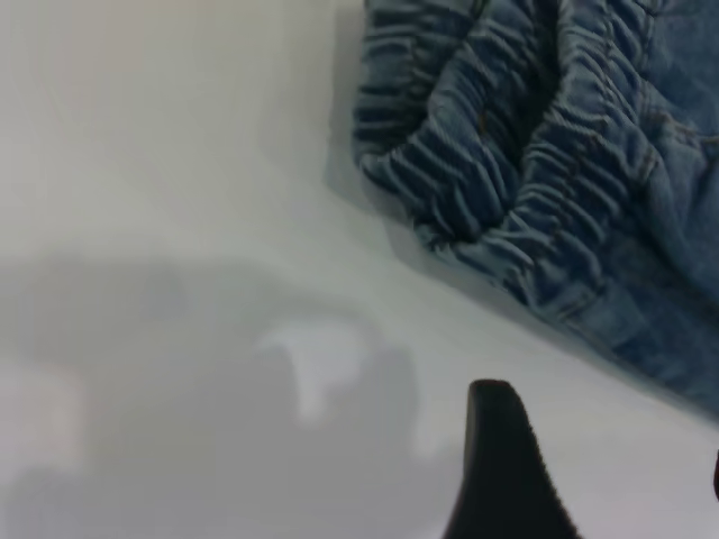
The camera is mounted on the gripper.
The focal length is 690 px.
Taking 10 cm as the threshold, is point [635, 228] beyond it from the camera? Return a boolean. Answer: true
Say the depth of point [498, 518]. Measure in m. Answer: ~0.083 m
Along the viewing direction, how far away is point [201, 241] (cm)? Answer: ~22.3 cm
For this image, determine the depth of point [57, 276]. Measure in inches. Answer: ~8.3 in
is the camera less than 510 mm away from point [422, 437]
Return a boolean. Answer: true
